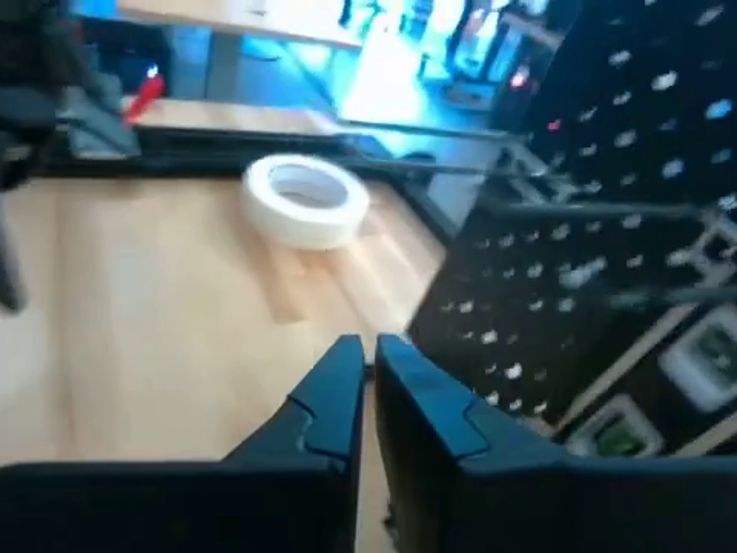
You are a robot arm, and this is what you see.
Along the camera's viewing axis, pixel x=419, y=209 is 22 in out.
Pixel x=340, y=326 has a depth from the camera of 15 in.
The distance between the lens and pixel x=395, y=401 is 3 in.
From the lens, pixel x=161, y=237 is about 16 in away.
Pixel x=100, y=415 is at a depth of 11 in.
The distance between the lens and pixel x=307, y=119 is 26 in.
